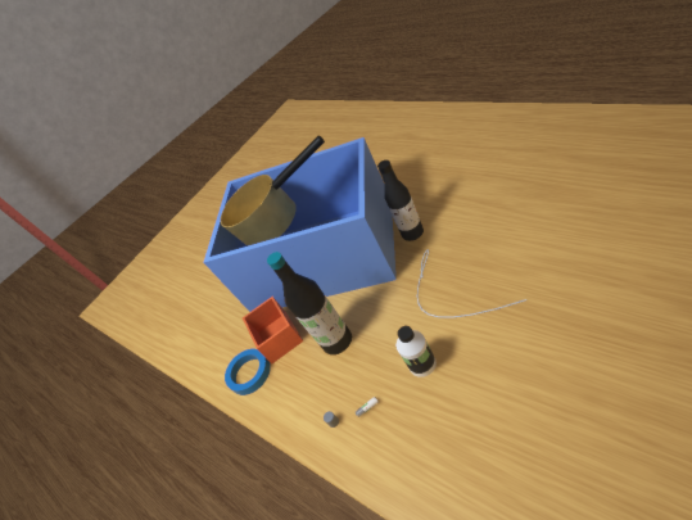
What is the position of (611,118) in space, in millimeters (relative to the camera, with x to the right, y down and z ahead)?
(695, -370, 1212)

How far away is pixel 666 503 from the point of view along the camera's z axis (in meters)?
0.67

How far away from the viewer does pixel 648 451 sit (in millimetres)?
717

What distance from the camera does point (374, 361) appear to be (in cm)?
101.9

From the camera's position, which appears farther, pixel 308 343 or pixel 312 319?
pixel 308 343

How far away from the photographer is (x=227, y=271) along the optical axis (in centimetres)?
113.3

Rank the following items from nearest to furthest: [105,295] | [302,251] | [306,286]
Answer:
[306,286]
[302,251]
[105,295]

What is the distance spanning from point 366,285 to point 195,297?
54.8cm

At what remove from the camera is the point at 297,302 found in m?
0.94

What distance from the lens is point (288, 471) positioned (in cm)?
171.7

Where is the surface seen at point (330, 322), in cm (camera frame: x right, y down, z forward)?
(-3.2, 13.3, 100.2)

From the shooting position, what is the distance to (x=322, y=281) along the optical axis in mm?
1154

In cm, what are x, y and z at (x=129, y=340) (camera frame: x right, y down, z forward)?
(-62.6, 23.4, 139.0)

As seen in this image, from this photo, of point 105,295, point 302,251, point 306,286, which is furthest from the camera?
point 105,295

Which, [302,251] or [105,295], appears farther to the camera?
[105,295]

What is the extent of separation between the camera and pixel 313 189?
4.294 feet

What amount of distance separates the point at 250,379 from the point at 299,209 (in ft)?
1.64

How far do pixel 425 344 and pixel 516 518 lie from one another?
1.039ft

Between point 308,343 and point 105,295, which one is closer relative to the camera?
point 308,343

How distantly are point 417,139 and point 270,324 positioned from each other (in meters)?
0.74

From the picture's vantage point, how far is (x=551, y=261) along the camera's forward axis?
100.6 cm

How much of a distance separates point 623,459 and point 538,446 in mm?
125

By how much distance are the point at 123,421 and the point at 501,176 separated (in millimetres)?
1964
